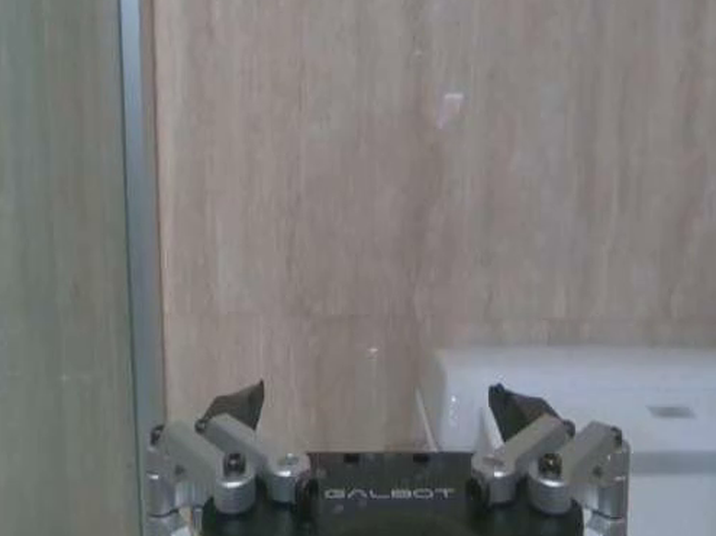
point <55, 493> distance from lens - 668 mm
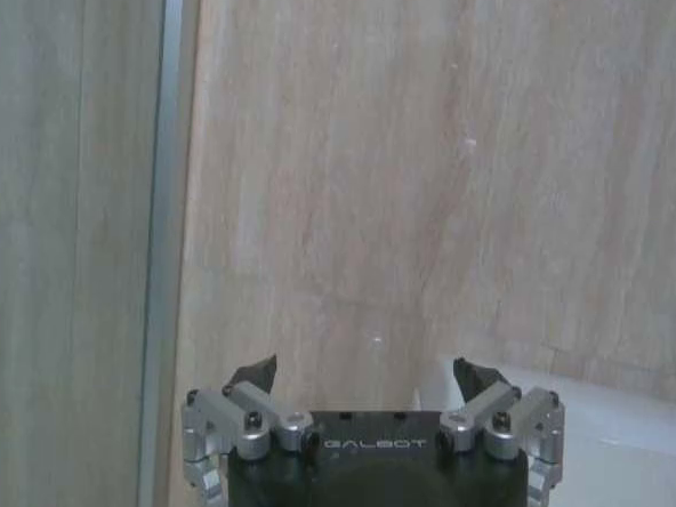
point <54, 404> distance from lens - 577 mm
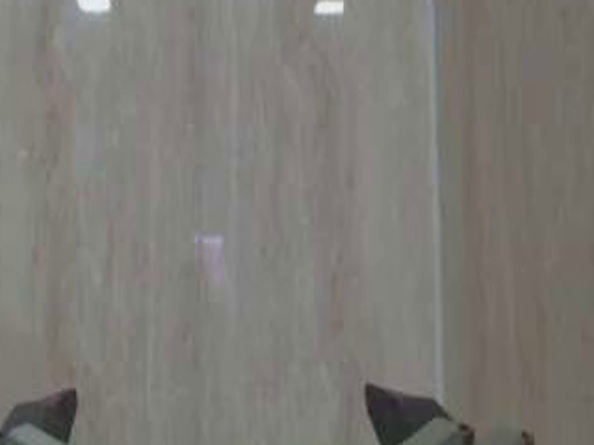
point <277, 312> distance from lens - 468 mm
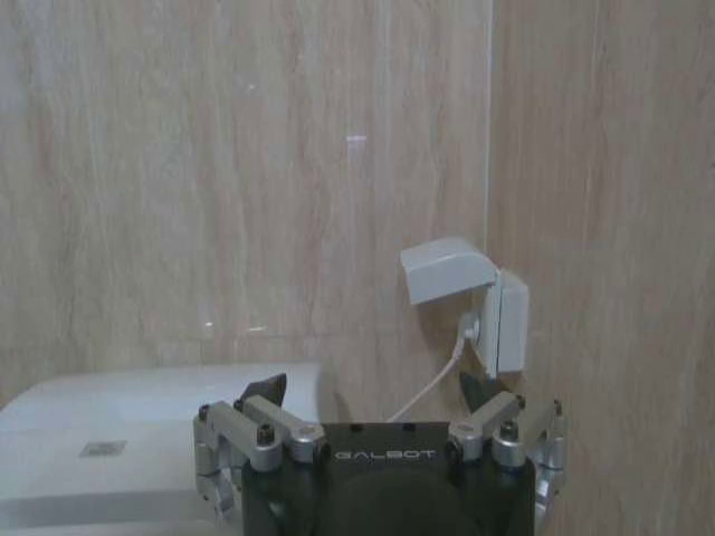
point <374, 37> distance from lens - 554 mm
